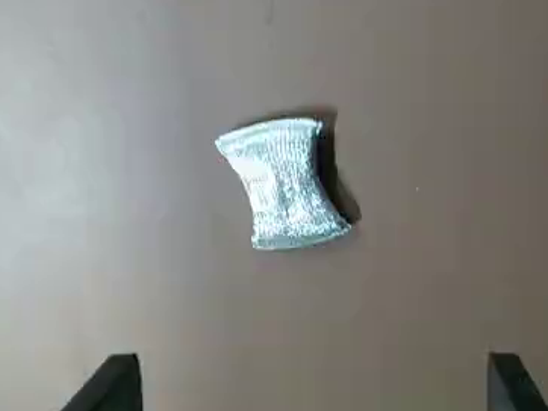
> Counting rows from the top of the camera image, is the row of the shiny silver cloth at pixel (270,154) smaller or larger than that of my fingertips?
smaller
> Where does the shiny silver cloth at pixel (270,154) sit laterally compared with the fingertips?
left: 6.3 cm
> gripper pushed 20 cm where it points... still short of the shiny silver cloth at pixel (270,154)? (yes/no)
yes
